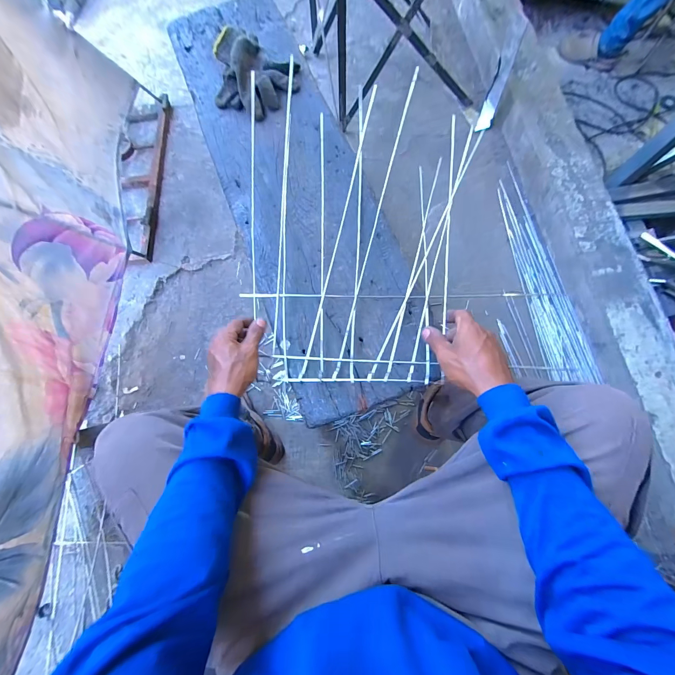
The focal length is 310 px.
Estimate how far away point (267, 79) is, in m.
0.59
